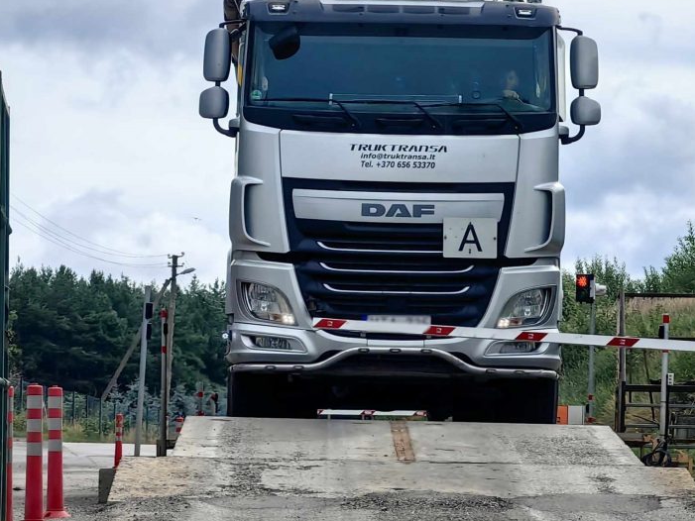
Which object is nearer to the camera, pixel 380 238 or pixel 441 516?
pixel 441 516

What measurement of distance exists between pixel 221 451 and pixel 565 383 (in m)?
29.4

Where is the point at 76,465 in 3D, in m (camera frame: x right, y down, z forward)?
(-5.58, 4.22, 31.00)

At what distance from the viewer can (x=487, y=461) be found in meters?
11.4

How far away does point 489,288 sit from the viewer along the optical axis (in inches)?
492

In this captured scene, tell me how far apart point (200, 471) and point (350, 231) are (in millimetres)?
2656

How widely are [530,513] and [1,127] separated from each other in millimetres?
4196

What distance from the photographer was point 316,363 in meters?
12.4

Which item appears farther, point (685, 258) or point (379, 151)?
point (685, 258)

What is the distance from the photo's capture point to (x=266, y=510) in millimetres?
9746

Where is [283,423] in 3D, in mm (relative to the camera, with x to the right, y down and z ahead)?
(-533, 1350, 12422)

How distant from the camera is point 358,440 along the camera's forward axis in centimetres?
1204

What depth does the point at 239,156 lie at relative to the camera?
41.3 ft

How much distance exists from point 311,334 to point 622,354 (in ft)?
17.7

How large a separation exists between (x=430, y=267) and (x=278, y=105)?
1862mm

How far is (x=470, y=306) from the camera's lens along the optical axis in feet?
41.0

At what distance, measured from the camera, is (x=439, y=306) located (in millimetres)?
12485

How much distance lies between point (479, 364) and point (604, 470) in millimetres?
1619

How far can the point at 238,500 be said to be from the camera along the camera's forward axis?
10.0 meters

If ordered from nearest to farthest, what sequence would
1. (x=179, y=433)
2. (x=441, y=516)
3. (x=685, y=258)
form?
(x=441, y=516)
(x=179, y=433)
(x=685, y=258)

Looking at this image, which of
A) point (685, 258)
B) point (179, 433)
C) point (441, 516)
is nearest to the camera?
point (441, 516)

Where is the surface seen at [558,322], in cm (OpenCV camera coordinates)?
(182, 53, 1285)

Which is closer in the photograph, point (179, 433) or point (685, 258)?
point (179, 433)
